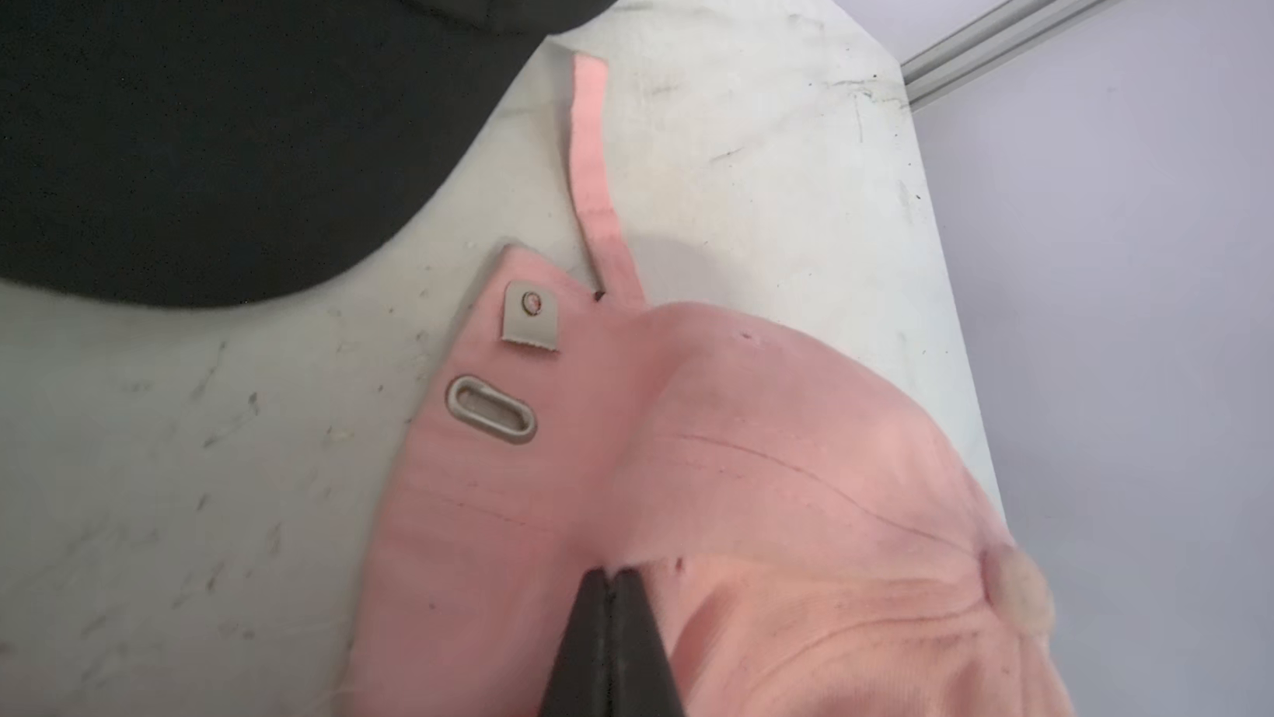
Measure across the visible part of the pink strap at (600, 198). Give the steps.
Real span ≈ 8.8 cm
Opposite edges: (577, 54), (617, 301)
Span in the image = sqrt((617 - 577)^2 + (301 - 54)^2) = 250 px
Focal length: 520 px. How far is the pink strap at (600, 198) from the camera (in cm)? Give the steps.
Distance = focal length * real span / span in the image = 520 * 8.8 / 250 = 18.3 cm
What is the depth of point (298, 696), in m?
0.103
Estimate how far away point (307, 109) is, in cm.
11.6
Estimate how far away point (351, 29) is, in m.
0.122
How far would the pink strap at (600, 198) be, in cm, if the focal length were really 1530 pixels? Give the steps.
Distance = focal length * real span / span in the image = 1530 * 8.8 / 250 = 53.9 cm
